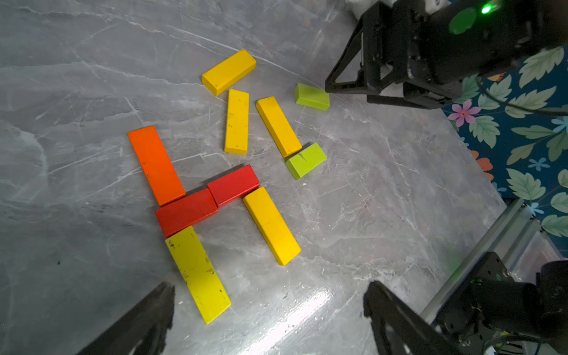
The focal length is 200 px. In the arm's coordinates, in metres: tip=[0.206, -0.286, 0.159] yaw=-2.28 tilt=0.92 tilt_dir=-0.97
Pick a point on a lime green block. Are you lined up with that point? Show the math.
Lime green block: pixel (312, 96)
Where the gripper would land, going straight down: (231, 279)
Error right in the picture ≈ 0.112 m
Error up in the picture ≈ 0.264 m
Picture right, in the arm's axes = (cos(yaw), sin(yaw)) = (cos(-2.28), sin(-2.28)) = (-0.651, -0.759)
Picture up, in the arm's axes = (-sin(yaw), cos(yaw)) = (0.759, -0.651)
Move = error right × picture right + error up × picture up = 0.112 × (-0.651, -0.759) + 0.264 × (0.759, -0.651) = (0.127, -0.257) m
Target = tip + move = (0.206, -0.286) + (0.127, -0.257) = (0.333, -0.543) m
Length of the move = √(0.127² + (-0.257)²) = 0.287 m
Lined up (within 0.02 m)? 0.287 ≥ 0.02, so no
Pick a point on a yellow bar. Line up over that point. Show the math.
Yellow bar: pixel (211, 300)
Where the gripper would land, going straight down: (231, 279)
Error right in the picture ≈ -0.020 m
Error up in the picture ≈ -0.017 m
Picture right, in the arm's axes = (cos(yaw), sin(yaw)) = (cos(-2.28), sin(-2.28)) = (-0.651, -0.759)
Picture up, in the arm's axes = (-sin(yaw), cos(yaw)) = (0.759, -0.651)
Move = error right × picture right + error up × picture up = -0.020 × (-0.651, -0.759) + (-0.017) × (0.759, -0.651) = (0.000, 0.026) m
Target = tip + move = (0.206, -0.286) + (0.000, 0.026) = (0.206, -0.260) m
Length of the move = √(0.000² + 0.026²) = 0.026 m
Lined up before the move (within 0.02 m)? 0.026 ≥ 0.02, so no
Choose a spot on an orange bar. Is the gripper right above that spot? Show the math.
Orange bar: pixel (158, 169)
Where the gripper would land, going straight down: (231, 279)
Error right in the picture ≈ -0.092 m
Error up in the picture ≈ 0.107 m
Picture right, in the arm's axes = (cos(yaw), sin(yaw)) = (cos(-2.28), sin(-2.28)) = (-0.651, -0.759)
Picture up, in the arm's axes = (-sin(yaw), cos(yaw)) = (0.759, -0.651)
Move = error right × picture right + error up × picture up = -0.092 × (-0.651, -0.759) + 0.107 × (0.759, -0.651) = (0.141, 0.000) m
Target = tip + move = (0.206, -0.286) + (0.141, 0.000) = (0.347, -0.286) m
Length of the move = √(0.141² + 0.000²) = 0.141 m
Lined up (within 0.02 m)? 0.141 ≥ 0.02, so no
